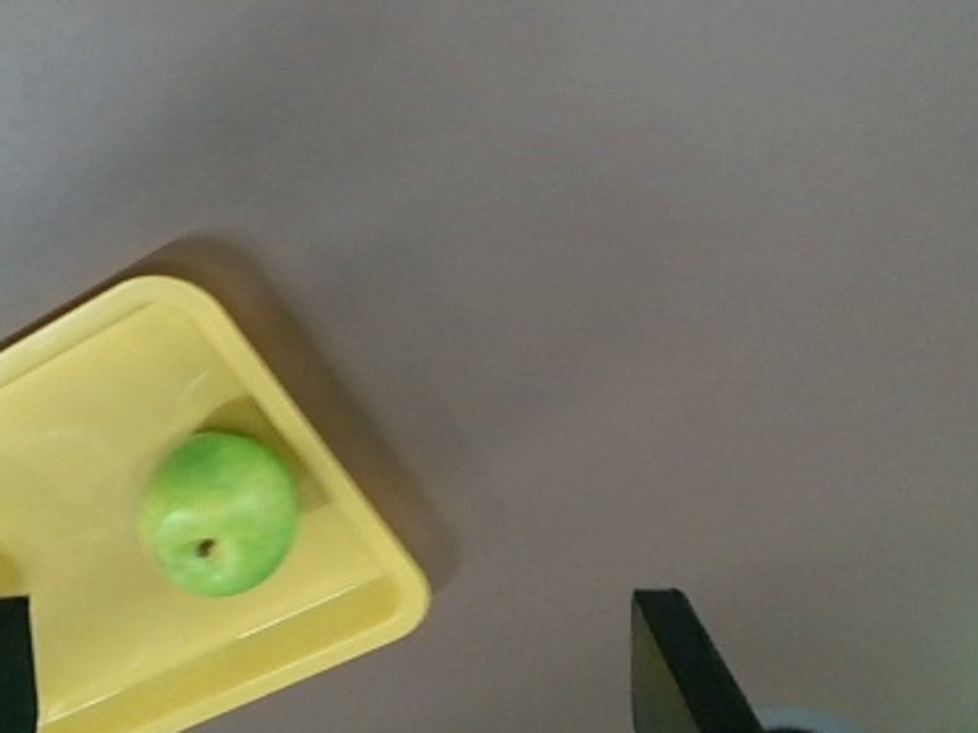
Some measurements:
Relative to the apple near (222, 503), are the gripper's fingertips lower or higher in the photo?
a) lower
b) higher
a
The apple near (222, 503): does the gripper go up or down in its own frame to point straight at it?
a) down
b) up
a
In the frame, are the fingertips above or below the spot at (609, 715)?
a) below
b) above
b
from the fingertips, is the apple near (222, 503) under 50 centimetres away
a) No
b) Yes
b
